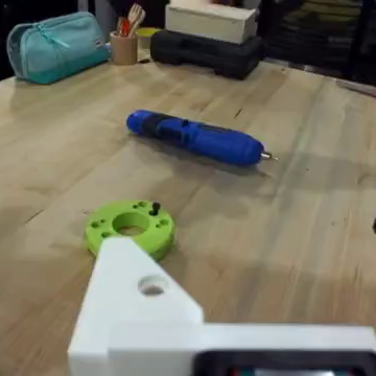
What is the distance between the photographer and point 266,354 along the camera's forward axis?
8.0cm

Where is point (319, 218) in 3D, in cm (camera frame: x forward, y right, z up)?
(44.3, 15.6, -3.6)

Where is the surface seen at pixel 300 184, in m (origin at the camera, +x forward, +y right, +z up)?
(0.499, 0.149, 0.005)

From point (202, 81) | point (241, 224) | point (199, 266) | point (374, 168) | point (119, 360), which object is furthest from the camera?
point (202, 81)

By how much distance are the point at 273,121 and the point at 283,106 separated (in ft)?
0.252

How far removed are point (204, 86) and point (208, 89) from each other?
15 millimetres

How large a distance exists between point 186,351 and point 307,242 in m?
0.352

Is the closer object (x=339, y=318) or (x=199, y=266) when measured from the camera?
(x=339, y=318)

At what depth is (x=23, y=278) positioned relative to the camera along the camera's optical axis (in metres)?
0.353

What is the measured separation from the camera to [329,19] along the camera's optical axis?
6.563ft

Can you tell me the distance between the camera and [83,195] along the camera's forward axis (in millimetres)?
454

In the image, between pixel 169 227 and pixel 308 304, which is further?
pixel 169 227

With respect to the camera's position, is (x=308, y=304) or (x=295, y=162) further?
(x=295, y=162)

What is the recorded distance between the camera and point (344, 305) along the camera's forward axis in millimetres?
343

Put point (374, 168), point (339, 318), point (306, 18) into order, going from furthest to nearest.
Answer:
point (306, 18)
point (374, 168)
point (339, 318)

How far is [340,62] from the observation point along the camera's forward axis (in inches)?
80.57

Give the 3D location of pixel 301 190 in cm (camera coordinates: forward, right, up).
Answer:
(48.8, 14.7, -0.3)

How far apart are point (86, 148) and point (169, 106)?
195 millimetres

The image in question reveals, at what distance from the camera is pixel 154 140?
1.867 ft

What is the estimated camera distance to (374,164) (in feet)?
1.810

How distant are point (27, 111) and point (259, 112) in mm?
389

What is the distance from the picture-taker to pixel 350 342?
81 millimetres

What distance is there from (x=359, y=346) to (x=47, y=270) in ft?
1.085
